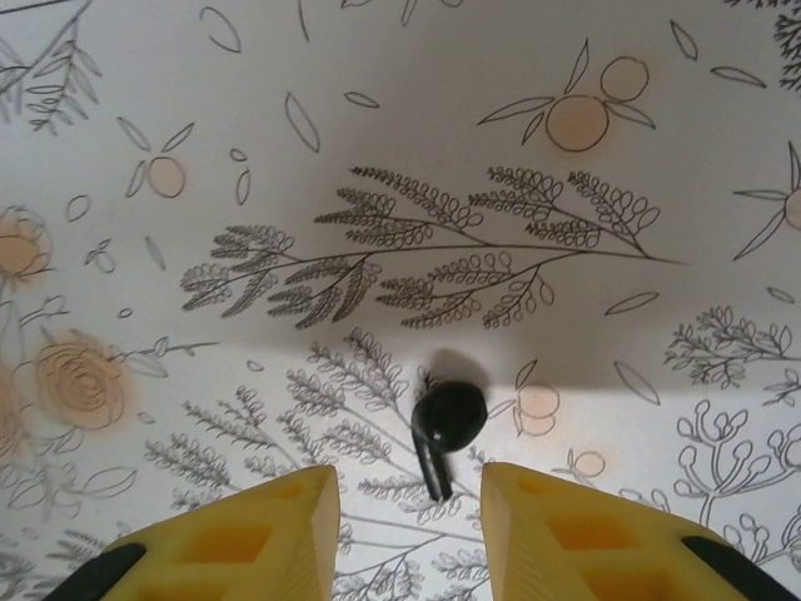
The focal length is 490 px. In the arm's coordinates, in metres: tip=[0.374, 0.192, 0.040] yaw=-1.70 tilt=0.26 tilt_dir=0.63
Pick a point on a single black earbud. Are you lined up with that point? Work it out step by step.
Single black earbud: pixel (448, 420)
Spot straight below the gripper: (422, 441)
Gap right in the image ≈ 0.005 m
Gap up in the image ≈ 0.006 m
Image right, in the arm's axes = (cos(yaw), sin(yaw)) = (cos(-1.70), sin(-1.70)) = (-0.129, -0.992)
Image up, in the arm's axes = (-sin(yaw), cos(yaw)) = (0.992, -0.129)
Move = gap right * image right + gap up * image up = 0.005 * (-0.129, -0.992) + 0.006 * (0.992, -0.129) = (0.005, -0.006) m
Target = tip + move = (0.374, 0.192) + (0.005, -0.006) = (0.379, 0.186) m
Distance to move = sqrt(0.005^2 + (-0.006)^2) = 0.008 m
Lined up (within 0.02 m)? 0.008 < 0.02, so yes
